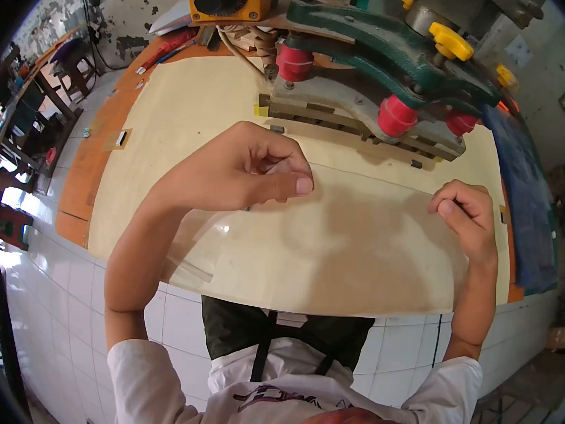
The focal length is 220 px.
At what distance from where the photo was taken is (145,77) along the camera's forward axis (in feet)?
1.288

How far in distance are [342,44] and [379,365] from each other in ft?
4.780

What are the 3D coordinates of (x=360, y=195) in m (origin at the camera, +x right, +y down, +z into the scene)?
(0.120, -0.027, 0.323)

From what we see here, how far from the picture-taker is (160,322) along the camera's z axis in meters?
1.017

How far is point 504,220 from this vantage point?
0.327 m

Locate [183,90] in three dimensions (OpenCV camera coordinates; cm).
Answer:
(-20.4, -24.6, 36.2)

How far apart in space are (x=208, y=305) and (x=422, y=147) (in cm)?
57.7

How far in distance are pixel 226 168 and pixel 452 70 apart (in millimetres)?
224

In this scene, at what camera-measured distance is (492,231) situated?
0.157 metres

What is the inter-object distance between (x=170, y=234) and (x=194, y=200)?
8.8 cm

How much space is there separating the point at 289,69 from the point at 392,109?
11.0 centimetres

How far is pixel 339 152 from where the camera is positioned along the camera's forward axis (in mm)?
336

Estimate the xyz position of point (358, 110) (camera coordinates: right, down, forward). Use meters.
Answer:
(0.080, -0.109, 0.206)

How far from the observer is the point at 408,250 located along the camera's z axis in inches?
11.86

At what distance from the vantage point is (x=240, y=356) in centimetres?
42.5

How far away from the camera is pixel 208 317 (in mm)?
503

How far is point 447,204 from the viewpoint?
170 millimetres

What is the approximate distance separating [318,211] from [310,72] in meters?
0.187
